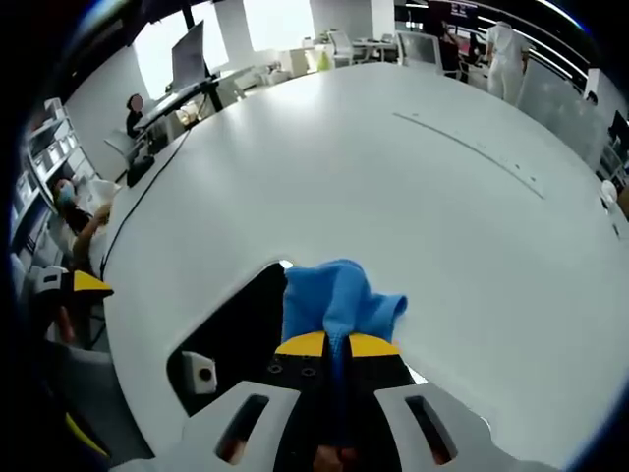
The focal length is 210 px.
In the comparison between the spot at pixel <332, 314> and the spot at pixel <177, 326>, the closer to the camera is the spot at pixel <332, 314>.
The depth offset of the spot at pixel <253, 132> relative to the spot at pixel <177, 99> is -12.5 cm.
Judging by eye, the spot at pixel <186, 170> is 28.9 cm from the camera.
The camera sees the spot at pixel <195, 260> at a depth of 18.1 cm.
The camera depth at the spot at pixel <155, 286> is 16.8 cm.
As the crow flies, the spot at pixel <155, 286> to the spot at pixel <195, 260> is 6.5 cm.
